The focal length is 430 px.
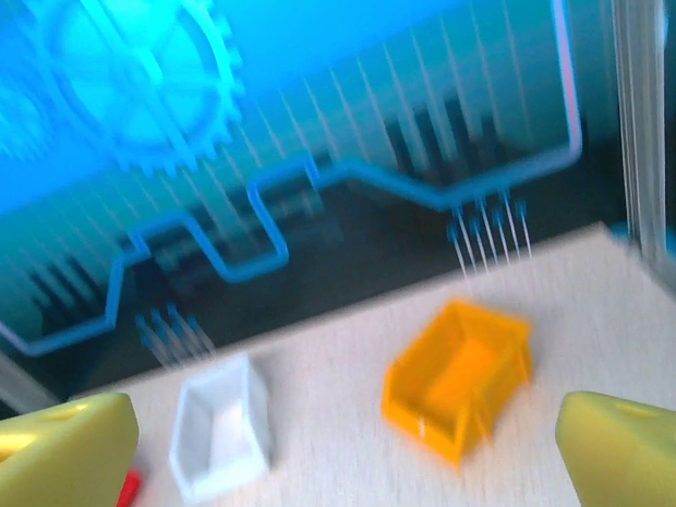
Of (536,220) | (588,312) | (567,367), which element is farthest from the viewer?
(536,220)

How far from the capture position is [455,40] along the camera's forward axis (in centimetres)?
54.3

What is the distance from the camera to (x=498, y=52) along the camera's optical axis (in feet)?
1.800

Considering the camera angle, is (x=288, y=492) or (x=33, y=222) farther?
(x=33, y=222)

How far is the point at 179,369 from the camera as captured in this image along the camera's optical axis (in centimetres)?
85.3

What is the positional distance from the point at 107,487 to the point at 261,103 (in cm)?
57.0

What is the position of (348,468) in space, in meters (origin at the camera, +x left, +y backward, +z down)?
(-0.013, -0.530, 0.268)

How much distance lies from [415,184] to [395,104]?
12.5 centimetres

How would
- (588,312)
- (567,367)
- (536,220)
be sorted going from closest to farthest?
(567,367) < (588,312) < (536,220)

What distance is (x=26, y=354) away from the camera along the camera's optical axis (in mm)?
859

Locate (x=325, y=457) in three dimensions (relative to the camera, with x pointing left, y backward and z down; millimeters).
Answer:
(16, -556, 267)

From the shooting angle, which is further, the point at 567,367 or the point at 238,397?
the point at 238,397

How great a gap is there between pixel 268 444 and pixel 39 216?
0.520m

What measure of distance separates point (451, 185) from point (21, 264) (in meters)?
0.747

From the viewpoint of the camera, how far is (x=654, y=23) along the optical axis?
490 mm

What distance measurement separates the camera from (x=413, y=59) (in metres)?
0.556

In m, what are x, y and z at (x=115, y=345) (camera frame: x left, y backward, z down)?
(0.440, -0.837, 0.181)

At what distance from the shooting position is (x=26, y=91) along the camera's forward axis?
1.925 ft

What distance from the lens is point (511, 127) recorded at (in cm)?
59.9

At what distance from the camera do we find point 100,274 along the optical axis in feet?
2.462

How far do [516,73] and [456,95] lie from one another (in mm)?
81

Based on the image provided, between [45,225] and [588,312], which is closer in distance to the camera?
[588,312]

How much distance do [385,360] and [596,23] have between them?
1.735ft
